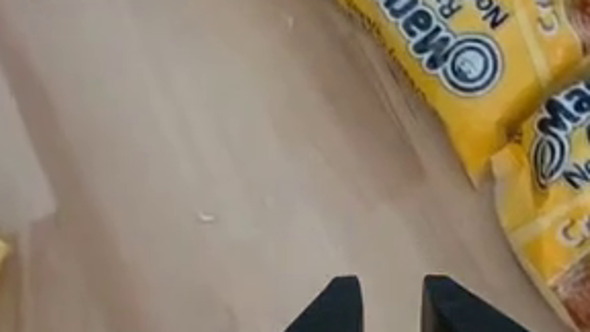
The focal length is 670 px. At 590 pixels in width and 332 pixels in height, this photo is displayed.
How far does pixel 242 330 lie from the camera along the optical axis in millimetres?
256

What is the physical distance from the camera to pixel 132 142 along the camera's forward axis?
28.4 centimetres

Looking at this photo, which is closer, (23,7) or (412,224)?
(412,224)

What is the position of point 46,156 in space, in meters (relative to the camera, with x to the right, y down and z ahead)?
(-0.104, -0.004, 0.286)

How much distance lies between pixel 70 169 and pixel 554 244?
7.60 inches

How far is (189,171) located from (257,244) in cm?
4.2

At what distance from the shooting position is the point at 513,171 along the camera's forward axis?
0.238 metres

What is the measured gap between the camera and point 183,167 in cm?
27.9

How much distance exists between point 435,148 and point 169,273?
11.8 centimetres

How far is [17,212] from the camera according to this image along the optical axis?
279mm

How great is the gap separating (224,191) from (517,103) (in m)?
0.120

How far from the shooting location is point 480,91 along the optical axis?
0.798 ft

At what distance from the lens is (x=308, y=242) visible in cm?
26.4

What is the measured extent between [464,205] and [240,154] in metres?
0.093

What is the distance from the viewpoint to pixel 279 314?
256mm

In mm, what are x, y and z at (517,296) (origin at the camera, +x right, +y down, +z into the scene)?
(85, 50, 249)

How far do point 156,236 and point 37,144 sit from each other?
0.067m

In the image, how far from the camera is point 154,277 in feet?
0.870

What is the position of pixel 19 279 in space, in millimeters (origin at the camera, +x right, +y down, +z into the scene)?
(-109, 46, 270)
